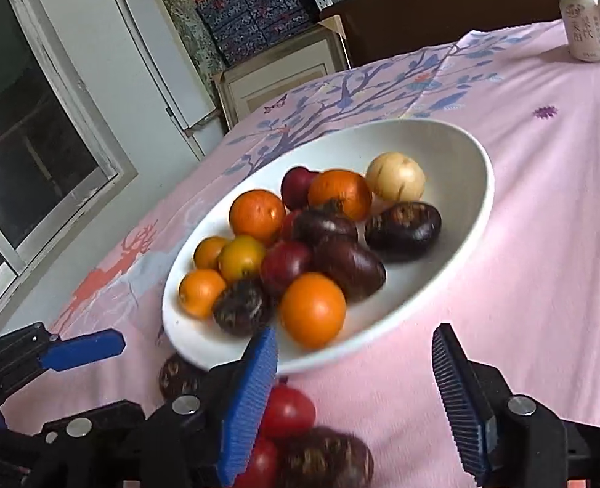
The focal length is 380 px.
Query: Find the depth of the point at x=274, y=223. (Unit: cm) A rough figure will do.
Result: Estimated at 30 cm.
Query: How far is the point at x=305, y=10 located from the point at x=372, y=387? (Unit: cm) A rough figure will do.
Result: It's about 151 cm.
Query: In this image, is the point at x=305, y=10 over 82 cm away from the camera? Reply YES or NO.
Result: YES
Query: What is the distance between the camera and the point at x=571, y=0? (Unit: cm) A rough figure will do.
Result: Roughly 29 cm from the viewpoint.
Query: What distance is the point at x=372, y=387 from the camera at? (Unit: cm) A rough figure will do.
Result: Depth: 18 cm.
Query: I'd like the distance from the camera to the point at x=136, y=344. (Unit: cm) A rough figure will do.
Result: Around 32 cm.
